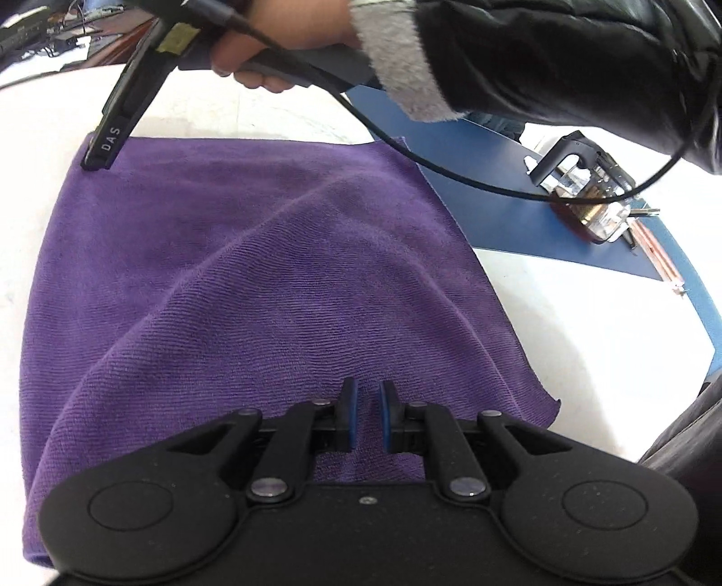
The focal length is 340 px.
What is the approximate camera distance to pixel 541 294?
0.364 meters

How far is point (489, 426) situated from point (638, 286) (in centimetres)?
73.7

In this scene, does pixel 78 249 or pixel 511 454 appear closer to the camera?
pixel 511 454

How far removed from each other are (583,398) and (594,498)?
1.001 ft

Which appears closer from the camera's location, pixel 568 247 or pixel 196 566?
pixel 196 566

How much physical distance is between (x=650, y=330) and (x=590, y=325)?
27.3 centimetres

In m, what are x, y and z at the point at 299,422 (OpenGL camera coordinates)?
(-0.020, -0.032, -0.093)

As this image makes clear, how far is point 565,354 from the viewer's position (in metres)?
0.318

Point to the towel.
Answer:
(253, 280)

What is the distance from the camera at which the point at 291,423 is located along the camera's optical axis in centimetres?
9.1

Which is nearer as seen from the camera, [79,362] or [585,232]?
[79,362]

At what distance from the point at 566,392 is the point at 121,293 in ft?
1.202

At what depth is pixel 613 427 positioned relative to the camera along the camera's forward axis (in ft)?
0.938

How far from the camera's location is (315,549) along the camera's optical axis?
0.143 feet

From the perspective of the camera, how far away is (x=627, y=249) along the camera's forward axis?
2.216 feet

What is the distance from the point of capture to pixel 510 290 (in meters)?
0.339

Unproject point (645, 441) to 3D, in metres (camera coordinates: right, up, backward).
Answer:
(0.353, -0.165, -0.298)

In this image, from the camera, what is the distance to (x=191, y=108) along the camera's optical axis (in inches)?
13.06
